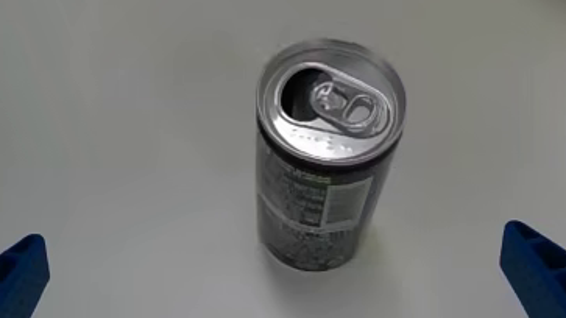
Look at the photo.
Input: Is the can's width bigger than 90mm? Yes or no?
Output: No
Input: For this image, determine the depth of the can. Tell me briefly.
Output: About 202mm.
